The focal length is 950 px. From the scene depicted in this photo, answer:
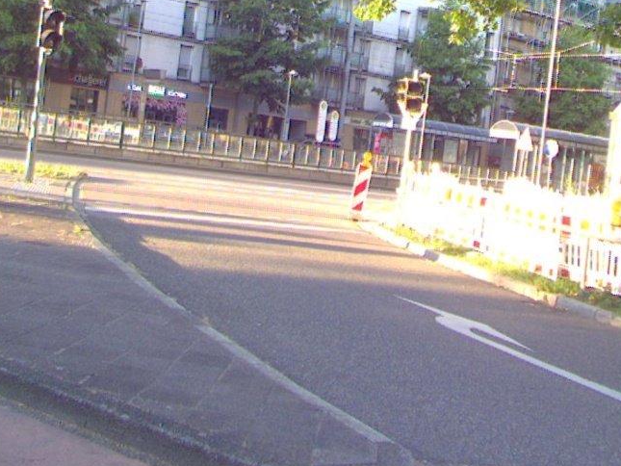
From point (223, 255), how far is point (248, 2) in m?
46.8

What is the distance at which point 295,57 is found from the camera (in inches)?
2314

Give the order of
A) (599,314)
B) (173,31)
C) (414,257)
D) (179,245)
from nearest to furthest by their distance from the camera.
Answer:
(599,314)
(179,245)
(414,257)
(173,31)

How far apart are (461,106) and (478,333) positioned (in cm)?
5946

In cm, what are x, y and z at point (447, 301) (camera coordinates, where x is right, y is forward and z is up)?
(153, 1085, -74)

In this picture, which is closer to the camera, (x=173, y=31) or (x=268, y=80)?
(x=268, y=80)

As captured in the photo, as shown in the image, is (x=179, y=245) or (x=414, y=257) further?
(x=414, y=257)

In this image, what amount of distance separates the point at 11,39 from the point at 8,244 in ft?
133

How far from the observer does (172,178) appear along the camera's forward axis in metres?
27.2

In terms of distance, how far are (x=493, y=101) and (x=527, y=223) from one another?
5598cm

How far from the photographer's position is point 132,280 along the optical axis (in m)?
8.46

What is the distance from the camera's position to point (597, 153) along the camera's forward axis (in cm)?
4746

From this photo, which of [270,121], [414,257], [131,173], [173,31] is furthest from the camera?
[270,121]

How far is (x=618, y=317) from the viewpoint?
1120 cm

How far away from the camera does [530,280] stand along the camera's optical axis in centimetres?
1378

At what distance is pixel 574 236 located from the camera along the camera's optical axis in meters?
13.5

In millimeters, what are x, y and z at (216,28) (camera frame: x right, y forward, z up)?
(-6159, 61238, 12915)

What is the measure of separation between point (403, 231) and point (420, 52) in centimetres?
5240

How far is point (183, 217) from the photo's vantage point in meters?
16.3

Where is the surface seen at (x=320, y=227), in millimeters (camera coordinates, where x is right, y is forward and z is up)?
(175, 18309, 111)

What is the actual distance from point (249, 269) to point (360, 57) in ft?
193

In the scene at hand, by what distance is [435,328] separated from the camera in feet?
29.2

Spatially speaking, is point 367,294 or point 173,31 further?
point 173,31
